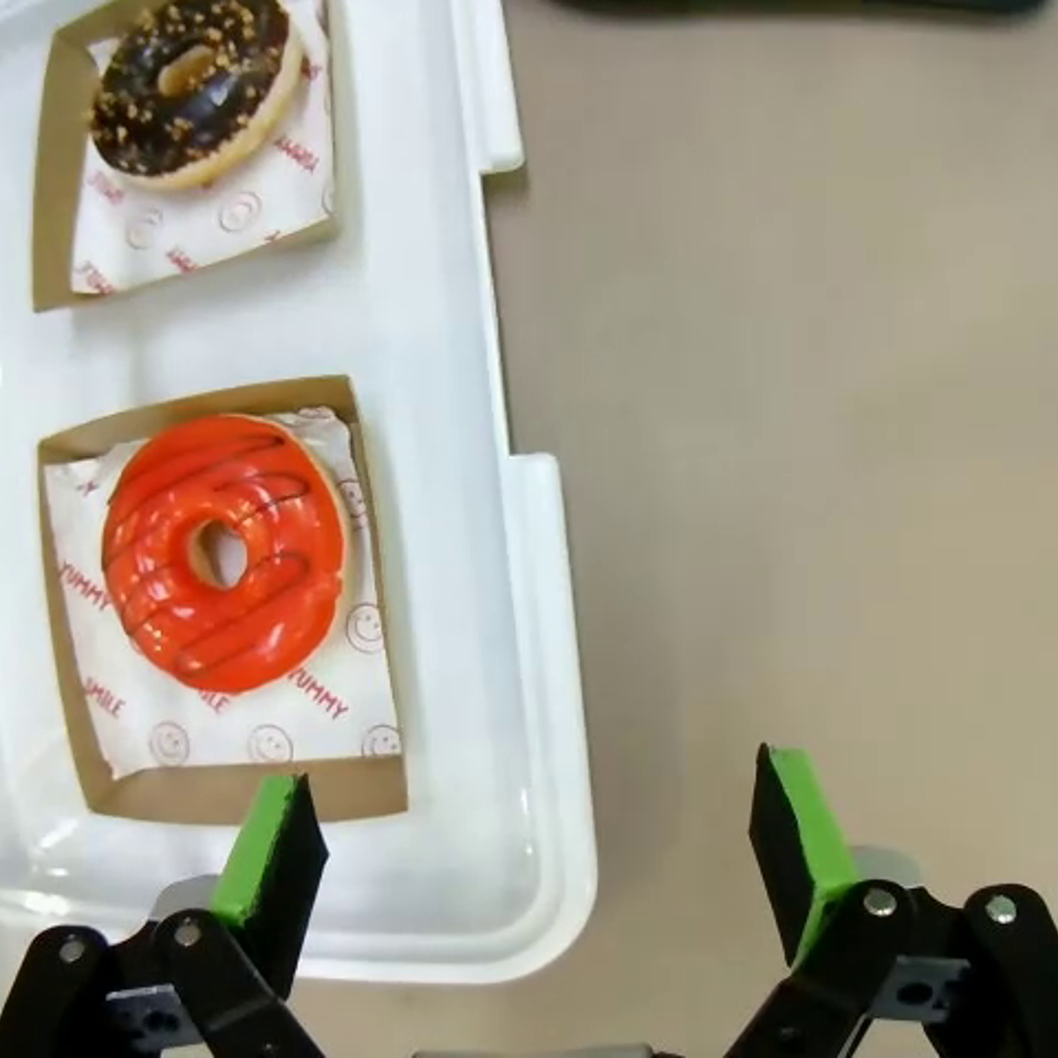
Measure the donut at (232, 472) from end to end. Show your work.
Actual size ≈ 9.1 cm
Opposite edges: (182, 423), (268, 681)
Size in pixels = √((268 − 182)² + (681 − 423)²) = 272 px
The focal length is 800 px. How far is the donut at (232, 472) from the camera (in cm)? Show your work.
Distance = focal length × actual size ÷ size in pixels = 800 × 9.1 ÷ 272 = 26.8 cm
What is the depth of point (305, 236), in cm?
26.2
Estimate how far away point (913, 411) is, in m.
0.253
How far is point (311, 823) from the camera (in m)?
0.134
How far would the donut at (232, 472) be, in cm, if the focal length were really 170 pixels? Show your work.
Distance = focal length × actual size ÷ size in pixels = 170 × 9.1 ÷ 272 = 5.7 cm
